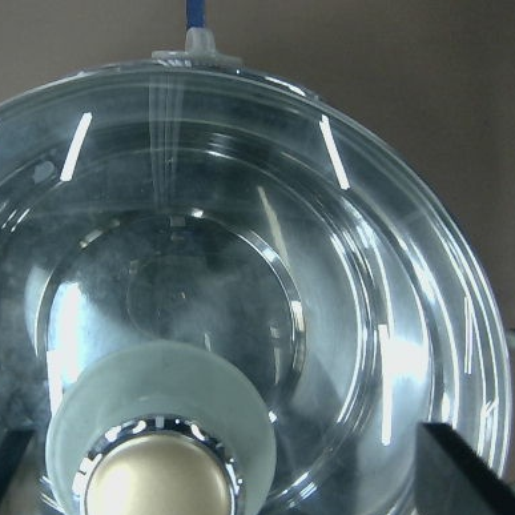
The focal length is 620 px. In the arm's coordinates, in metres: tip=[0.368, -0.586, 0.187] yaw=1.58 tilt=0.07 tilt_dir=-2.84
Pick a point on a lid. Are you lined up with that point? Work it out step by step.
Lid: pixel (186, 200)
Where the gripper would land: (222, 435)
Gap right in the picture ≈ -0.009 m
Gap up in the picture ≈ 0.061 m
Picture right, in the arm's axes = (cos(yaw), sin(yaw)) = (cos(1.58), sin(1.58)) = (-0.009, 1.000)
Picture up, in the arm's axes = (-sin(yaw), cos(yaw)) = (-1.000, -0.009)
Move = gap right · picture right + gap up · picture up = -0.009 · (-0.009, 1.000) + 0.061 · (-1.000, -0.009) = (-0.061, -0.010) m
Goal = tip + move = (0.368, -0.586) + (-0.061, -0.010) = (0.307, -0.596) m
Length of the move = √((-0.061)² + (-0.010)²) = 0.062 m
Lined up (within 0.02 m)? 0.062 ≥ 0.02, so no
